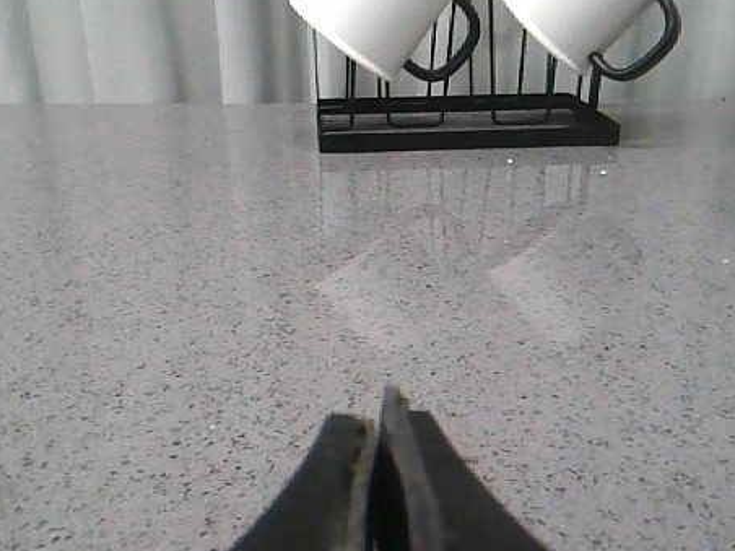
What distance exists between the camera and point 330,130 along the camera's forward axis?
0.623 meters

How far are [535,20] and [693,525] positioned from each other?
39.4 centimetres

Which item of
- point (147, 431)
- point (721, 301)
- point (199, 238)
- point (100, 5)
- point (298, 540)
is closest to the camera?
point (298, 540)

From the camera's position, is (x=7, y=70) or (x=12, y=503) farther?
(x=7, y=70)

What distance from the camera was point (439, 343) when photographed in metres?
0.317

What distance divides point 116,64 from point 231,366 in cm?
52.3

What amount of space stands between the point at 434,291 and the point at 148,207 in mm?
203

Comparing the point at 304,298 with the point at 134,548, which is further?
the point at 304,298

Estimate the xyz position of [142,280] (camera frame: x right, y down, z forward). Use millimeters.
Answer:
(-107, 2, 380)

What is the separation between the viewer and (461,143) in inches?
23.05

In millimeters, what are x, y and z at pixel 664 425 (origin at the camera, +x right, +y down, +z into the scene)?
(98, 49, 264)

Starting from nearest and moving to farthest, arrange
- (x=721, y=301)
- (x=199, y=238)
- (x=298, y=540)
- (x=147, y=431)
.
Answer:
(x=298, y=540)
(x=147, y=431)
(x=721, y=301)
(x=199, y=238)

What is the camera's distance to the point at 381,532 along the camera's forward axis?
109mm

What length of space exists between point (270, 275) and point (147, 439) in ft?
0.439

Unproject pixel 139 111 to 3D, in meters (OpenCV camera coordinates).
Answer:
(-0.204, -0.147, 0.720)

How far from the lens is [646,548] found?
21.2cm

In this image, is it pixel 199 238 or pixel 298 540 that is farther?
pixel 199 238

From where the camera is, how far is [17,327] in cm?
33.6

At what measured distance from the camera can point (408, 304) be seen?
35.1 cm

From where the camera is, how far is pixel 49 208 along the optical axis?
477 millimetres

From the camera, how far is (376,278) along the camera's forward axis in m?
0.377

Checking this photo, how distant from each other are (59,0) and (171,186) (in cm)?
31.0

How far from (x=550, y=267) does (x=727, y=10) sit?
1.614 feet
